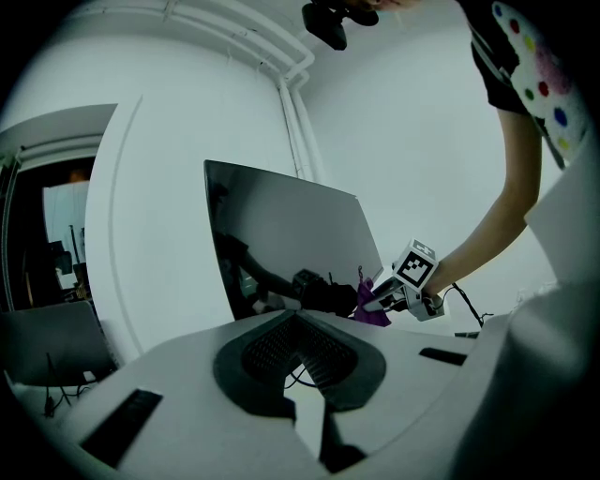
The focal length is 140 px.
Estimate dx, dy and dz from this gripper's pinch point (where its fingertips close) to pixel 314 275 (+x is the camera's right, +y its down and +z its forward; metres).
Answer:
(0.024, 0.018, 0.169)

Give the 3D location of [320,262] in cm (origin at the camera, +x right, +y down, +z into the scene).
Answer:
(4.7, 5.1, 30.5)

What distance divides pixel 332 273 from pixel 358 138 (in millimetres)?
1167

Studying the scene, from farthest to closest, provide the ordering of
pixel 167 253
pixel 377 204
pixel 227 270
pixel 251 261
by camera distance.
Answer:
1. pixel 377 204
2. pixel 167 253
3. pixel 251 261
4. pixel 227 270

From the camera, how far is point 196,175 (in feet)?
1.634

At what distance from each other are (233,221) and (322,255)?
20.4 cm

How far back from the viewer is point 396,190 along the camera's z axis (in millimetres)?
858

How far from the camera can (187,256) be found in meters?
0.444

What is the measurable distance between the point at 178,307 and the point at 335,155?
1.413 metres

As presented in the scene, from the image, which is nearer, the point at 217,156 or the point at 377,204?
the point at 217,156

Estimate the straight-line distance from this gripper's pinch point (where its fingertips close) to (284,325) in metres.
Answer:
0.027

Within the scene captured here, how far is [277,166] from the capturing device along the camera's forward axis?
0.863 meters

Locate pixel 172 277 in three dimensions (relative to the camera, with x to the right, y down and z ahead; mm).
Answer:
(-445, 135, 390)

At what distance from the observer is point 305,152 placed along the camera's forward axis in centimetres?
103.1

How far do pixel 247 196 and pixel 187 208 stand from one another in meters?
0.416

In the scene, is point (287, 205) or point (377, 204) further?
point (377, 204)

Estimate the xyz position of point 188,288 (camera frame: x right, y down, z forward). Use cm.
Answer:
(-40.0, 17.7, 42.6)

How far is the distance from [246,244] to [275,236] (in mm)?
57

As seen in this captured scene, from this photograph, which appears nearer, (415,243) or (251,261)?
(251,261)

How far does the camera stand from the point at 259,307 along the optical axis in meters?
0.189

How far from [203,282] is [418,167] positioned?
137.8 cm

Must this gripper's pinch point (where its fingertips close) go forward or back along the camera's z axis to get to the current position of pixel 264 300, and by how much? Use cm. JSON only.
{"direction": "forward", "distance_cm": 8.8}

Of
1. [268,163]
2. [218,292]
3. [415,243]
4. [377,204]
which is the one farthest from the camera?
[377,204]

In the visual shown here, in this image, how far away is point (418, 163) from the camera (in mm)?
725

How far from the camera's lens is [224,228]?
19.3 cm

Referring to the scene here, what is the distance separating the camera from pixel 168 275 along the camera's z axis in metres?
0.382

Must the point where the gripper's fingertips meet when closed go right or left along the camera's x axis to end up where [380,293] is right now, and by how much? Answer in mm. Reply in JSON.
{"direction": "right", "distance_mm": 182}
